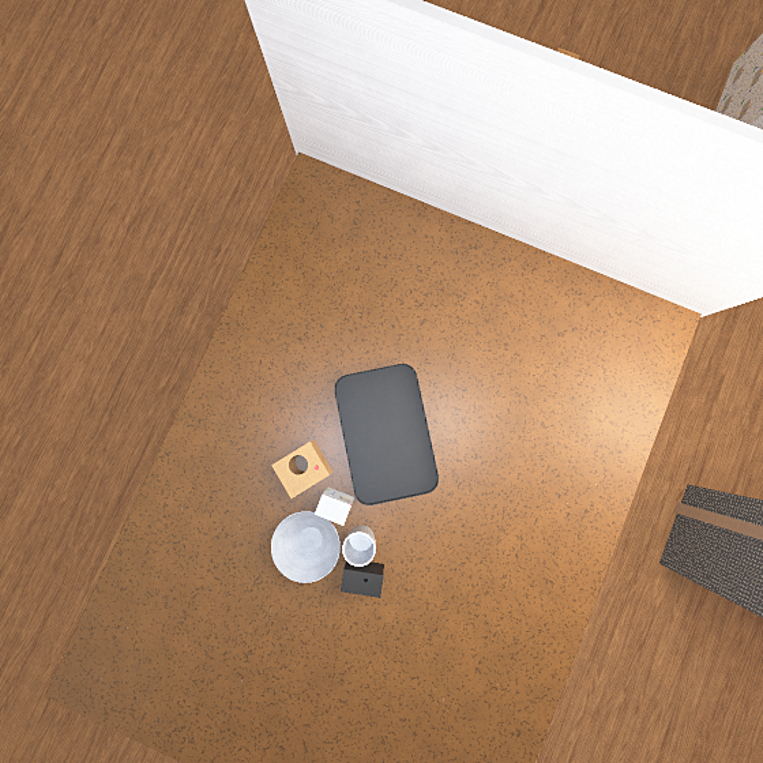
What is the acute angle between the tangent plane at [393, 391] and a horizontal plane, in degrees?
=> 0 deg
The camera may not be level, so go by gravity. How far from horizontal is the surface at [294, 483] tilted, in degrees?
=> 0 deg
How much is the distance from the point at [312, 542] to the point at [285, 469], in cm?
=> 20 cm
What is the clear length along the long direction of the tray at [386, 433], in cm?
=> 32 cm
